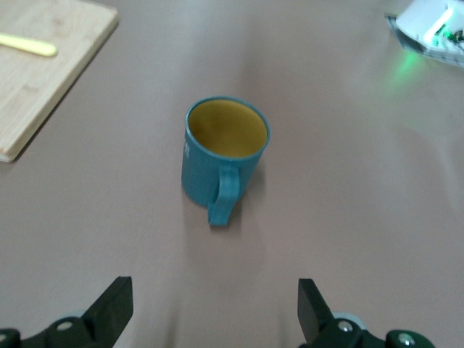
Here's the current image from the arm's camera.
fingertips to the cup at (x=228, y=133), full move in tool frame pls right: 0cm / up: 10cm / forward: 15cm
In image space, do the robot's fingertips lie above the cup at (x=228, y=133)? no
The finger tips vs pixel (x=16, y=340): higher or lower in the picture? higher
